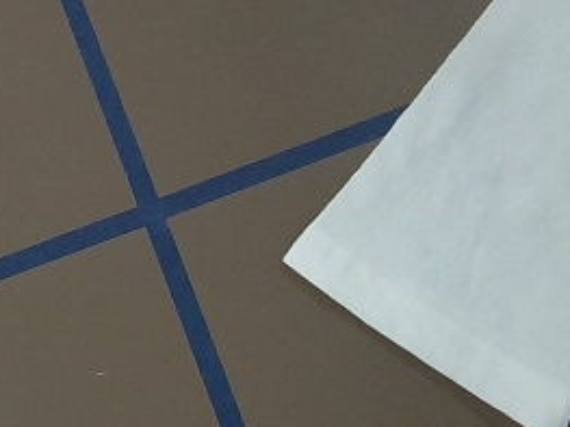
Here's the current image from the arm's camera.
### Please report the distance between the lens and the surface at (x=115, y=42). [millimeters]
about 465 mm

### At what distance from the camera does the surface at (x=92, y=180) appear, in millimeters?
about 449 mm

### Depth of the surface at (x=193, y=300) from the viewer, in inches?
about 17.2 in

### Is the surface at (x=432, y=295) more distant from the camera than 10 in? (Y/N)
Y

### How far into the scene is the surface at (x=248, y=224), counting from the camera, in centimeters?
about 44.6 cm

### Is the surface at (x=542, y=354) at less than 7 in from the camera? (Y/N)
N

